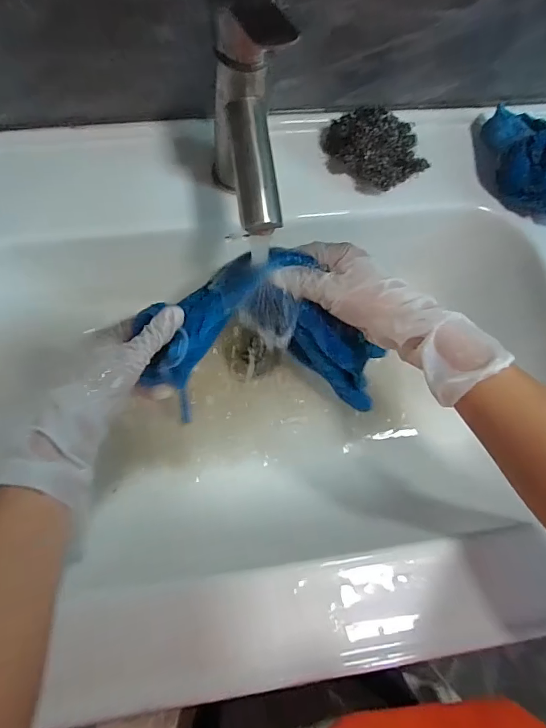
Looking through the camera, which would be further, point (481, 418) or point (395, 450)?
point (395, 450)

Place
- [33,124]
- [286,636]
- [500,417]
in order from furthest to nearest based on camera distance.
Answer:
[33,124], [286,636], [500,417]

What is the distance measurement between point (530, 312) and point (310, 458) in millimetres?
265

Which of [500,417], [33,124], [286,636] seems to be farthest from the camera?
[33,124]

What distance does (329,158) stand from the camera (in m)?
0.421

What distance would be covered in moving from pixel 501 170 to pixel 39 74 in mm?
447

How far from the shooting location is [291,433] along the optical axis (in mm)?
484

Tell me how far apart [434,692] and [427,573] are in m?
0.242

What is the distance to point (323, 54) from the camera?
0.376 m

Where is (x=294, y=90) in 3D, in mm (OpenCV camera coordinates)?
(21, -267, 398)

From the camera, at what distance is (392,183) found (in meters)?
0.406

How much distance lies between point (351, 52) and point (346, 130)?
71mm

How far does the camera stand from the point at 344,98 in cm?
41.7

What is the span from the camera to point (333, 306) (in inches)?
13.00

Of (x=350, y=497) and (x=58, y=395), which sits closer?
(x=58, y=395)

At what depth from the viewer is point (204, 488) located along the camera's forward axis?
1.465 ft

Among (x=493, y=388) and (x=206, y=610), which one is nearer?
(x=493, y=388)

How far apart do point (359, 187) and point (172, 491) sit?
1.177ft

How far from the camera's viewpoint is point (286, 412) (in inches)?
19.39

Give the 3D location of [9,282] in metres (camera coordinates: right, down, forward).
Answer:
(-0.242, -0.075, 0.381)

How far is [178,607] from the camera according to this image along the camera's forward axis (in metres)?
0.345

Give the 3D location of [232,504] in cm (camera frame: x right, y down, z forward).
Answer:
(-4.2, 14.2, 44.6)

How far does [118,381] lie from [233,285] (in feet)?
0.380
